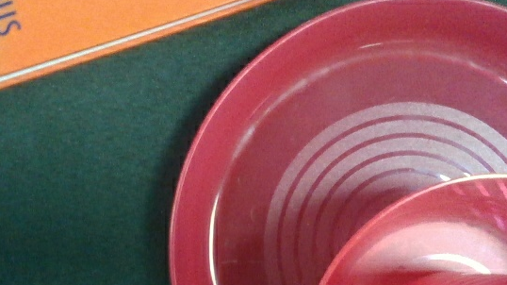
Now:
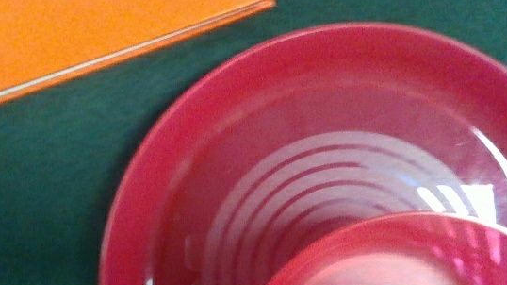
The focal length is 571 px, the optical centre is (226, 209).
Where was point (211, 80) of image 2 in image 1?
[281, 47]
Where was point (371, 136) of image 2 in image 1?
[433, 107]
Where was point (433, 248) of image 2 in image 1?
[494, 216]
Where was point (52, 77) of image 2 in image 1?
[120, 42]
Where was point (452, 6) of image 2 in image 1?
out of view
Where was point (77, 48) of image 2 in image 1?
[146, 13]
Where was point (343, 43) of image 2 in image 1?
[410, 14]
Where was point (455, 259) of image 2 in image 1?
out of view
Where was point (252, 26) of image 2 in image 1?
out of view
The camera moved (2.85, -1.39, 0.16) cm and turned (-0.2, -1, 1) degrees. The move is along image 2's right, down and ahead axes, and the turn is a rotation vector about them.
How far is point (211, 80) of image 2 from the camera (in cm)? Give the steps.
Same point in image 1: (281, 47)
Lens distortion: small
Corrected for the turn = (281, 47) rotated by (0.2, 1, -1) degrees = (288, 44)
Shift in x = 288 - 211 = 77 px
Pixels from centre = 288 - 226 = 62 px
Depth = (focal length * move right - pixels from centre * move ahead) / shift = (571 * 2.85 - 62 * 0.16) / 77 = (1627.35 - 9.92) / 77 = 1617.43 / 77 = 21.0 cm
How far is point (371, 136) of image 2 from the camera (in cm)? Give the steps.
Same point in image 1: (433, 107)
Lens distortion: small
Corrected for the turn = (433, 107) rotated by (0.2, 1, -1) degrees = (443, 101)
Shift in x = 443 - 371 = 72 px
Pixels from centre = 443 - 226 = 217 px
Depth = (focal length * move right - pixels from centre * move ahead) / shift = (571 * 2.85 - 217 * 0.16) / 72 = (1627.35 - 34.72) / 72 = 1592.63 / 72 = 22.1 cm
